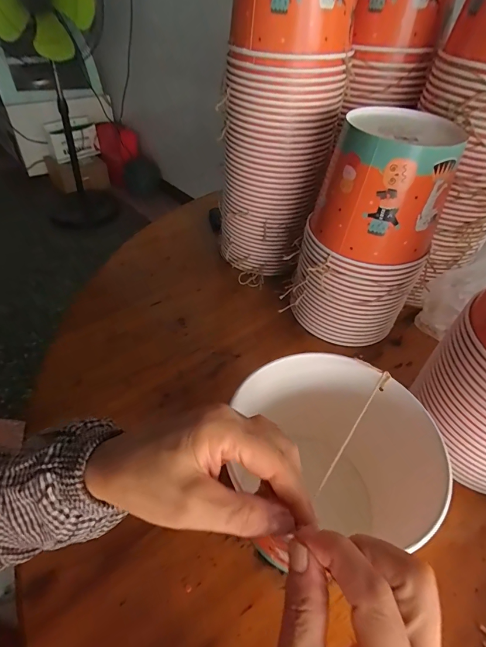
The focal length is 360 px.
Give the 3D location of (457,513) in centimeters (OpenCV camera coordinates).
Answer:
(21.8, 19.4, 36.3)

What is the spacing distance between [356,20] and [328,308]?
37.8 centimetres

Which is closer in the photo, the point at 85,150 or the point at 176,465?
the point at 176,465

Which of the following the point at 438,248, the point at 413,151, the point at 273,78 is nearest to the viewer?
the point at 413,151

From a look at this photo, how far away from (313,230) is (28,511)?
1.347 feet

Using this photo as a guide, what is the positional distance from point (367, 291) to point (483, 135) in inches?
8.70

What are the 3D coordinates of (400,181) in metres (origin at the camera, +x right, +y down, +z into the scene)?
(0.162, -0.146, 0.366)

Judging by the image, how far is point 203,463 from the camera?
18.8 centimetres

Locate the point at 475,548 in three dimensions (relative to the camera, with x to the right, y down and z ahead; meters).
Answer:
(0.224, 0.216, 0.342)

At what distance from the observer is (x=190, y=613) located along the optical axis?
0.961 feet

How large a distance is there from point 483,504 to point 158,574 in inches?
13.10

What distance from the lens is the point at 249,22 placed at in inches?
16.17

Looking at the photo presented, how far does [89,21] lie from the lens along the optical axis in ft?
4.823

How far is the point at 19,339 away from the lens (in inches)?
61.22

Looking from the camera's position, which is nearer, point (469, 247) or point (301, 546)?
point (301, 546)

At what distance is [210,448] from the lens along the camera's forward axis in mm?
189

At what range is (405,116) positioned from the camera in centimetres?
41.8

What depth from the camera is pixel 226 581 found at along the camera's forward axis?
0.309 meters

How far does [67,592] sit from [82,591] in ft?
0.037

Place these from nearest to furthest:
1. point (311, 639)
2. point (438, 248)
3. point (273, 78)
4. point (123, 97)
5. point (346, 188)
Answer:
point (311, 639)
point (346, 188)
point (273, 78)
point (438, 248)
point (123, 97)

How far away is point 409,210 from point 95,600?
470mm

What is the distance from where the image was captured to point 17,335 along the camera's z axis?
1566 mm

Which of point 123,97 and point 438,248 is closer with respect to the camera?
point 438,248
